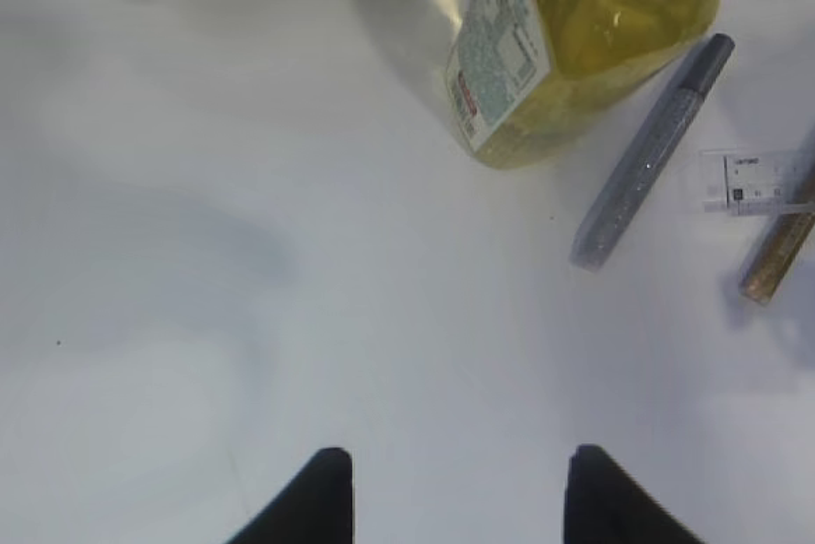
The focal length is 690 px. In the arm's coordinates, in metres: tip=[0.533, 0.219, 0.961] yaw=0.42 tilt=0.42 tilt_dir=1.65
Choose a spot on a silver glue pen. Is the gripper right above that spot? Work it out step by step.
Silver glue pen: pixel (645, 161)
Going straight down, the gripper lands at: (391, 394)
Offset right in the picture: about 0.118 m
Offset up in the picture: about 0.110 m
Picture right, in the arm's axes = (cos(yaw), sin(yaw)) = (cos(0.42), sin(0.42)) = (0.913, 0.408)
Picture up, in the arm's axes = (-sin(yaw), cos(yaw)) = (-0.408, 0.913)
Move = offset right * picture right + offset up * picture up = 0.118 * (0.913, 0.408) + 0.110 * (-0.408, 0.913) = (0.063, 0.149) m
Goal = tip + move = (0.533, 0.219) + (0.063, 0.149) = (0.596, 0.368) m
Distance to move = sqrt(0.063^2 + 0.149^2) = 0.162 m
Lined up (within 0.02 m)? 0.162 >= 0.02, so no
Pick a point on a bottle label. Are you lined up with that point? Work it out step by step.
Bottle label: pixel (498, 62)
Going straight down, the gripper lands at: (391, 394)
Offset right in the picture: about 0.030 m
Offset up in the picture: about 0.121 m
Picture right, in the arm's axes = (cos(yaw), sin(yaw)) = (cos(0.42), sin(0.42)) = (0.913, 0.408)
Picture up, in the arm's axes = (-sin(yaw), cos(yaw)) = (-0.408, 0.913)
Move = offset right * picture right + offset up * picture up = 0.030 * (0.913, 0.408) + 0.121 * (-0.408, 0.913) = (-0.022, 0.123) m
Goal = tip + move = (0.533, 0.219) + (-0.022, 0.123) = (0.511, 0.342) m
Distance to move = sqrt((-0.022)^2 + 0.123^2) = 0.125 m
Lined up (within 0.02 m)? 0.125 >= 0.02, so no
